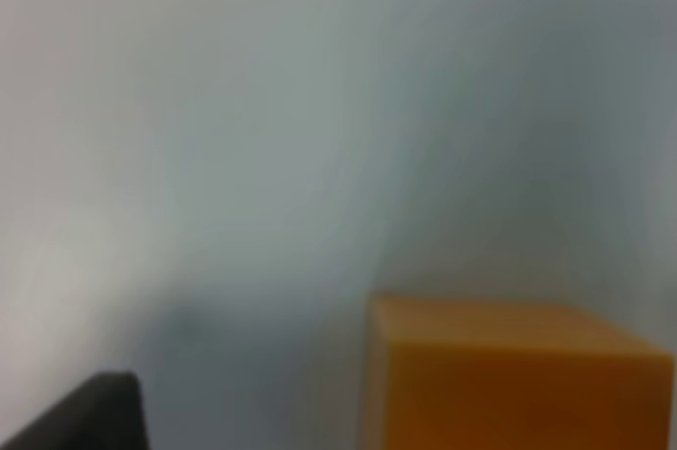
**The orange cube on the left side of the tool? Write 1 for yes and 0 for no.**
0

